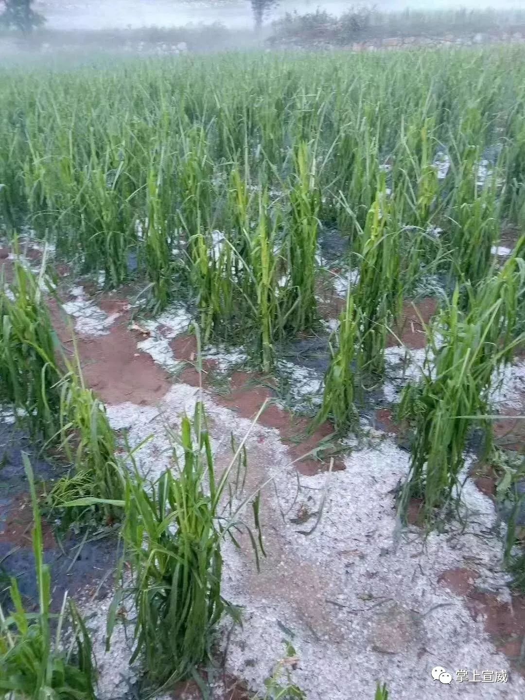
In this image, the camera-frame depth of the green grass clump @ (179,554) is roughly 1.69 m.
